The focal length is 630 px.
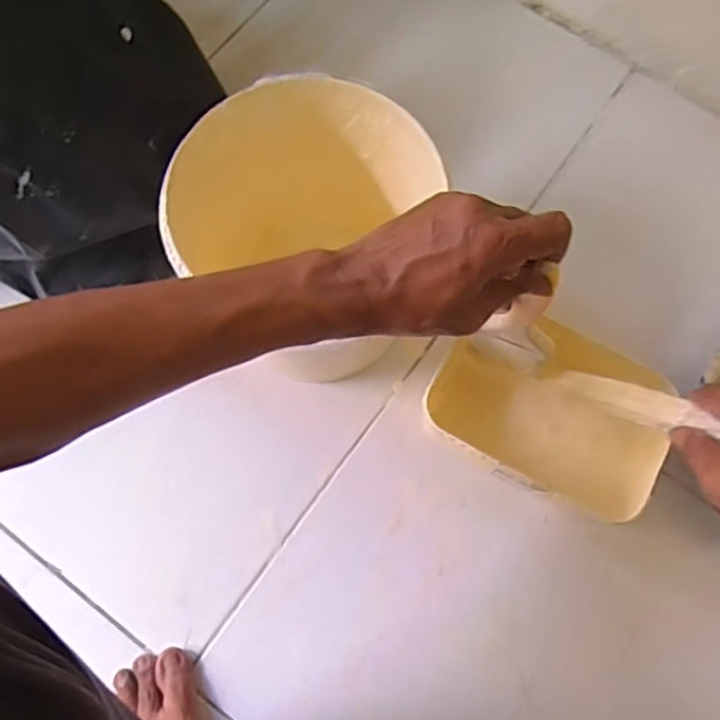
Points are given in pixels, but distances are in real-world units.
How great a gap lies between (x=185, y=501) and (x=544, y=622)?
0.34 metres

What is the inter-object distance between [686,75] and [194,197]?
578mm

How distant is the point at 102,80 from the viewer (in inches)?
18.83

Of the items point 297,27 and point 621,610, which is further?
point 297,27

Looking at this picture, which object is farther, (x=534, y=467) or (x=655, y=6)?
(x=655, y=6)

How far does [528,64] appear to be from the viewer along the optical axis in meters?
0.74

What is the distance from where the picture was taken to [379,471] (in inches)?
23.29

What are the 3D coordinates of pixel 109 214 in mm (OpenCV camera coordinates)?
(-213, -123, 536)

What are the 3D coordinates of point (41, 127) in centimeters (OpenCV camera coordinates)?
(-22.8, -16.7, 45.3)

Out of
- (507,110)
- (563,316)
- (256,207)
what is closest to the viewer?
(256,207)

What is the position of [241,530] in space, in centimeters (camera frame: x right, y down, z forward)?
(-10.9, 15.6, 57.9)

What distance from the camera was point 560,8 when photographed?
743 mm

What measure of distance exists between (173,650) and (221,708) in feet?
0.20

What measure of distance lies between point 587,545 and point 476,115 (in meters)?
0.48

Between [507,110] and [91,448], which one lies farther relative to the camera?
[507,110]

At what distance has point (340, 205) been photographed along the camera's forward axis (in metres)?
0.60

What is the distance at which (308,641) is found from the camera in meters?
0.55

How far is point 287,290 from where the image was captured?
32.2 cm

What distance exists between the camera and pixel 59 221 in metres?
0.51

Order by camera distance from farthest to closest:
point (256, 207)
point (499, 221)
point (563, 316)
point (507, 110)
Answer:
1. point (507, 110)
2. point (563, 316)
3. point (256, 207)
4. point (499, 221)

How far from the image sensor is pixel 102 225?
53.9 cm

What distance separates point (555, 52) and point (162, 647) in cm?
76.1

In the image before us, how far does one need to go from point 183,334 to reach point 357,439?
33.9 cm
